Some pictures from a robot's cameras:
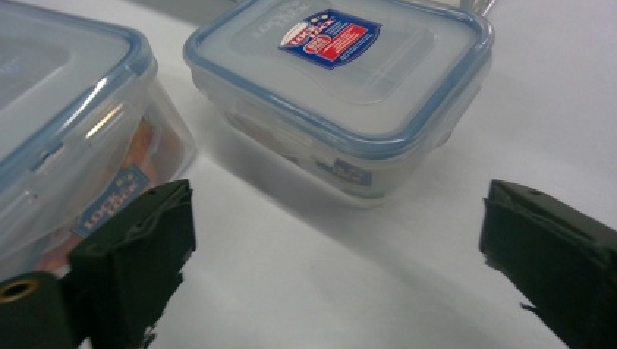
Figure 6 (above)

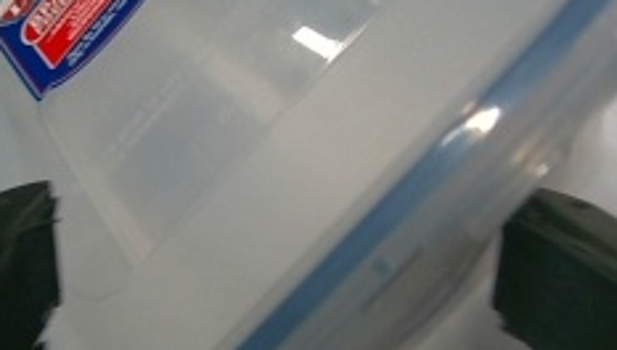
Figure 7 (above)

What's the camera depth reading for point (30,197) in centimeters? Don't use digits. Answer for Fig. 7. eight centimetres
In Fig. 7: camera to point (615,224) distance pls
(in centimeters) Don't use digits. nine centimetres
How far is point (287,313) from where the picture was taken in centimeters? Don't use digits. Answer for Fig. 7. nine centimetres
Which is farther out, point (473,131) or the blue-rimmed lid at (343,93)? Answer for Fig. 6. point (473,131)
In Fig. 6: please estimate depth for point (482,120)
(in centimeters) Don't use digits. seventeen centimetres
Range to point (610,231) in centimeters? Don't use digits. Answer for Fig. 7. nine centimetres
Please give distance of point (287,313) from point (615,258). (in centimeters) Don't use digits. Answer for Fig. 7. four centimetres
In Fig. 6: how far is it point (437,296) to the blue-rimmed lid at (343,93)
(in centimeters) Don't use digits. nine centimetres
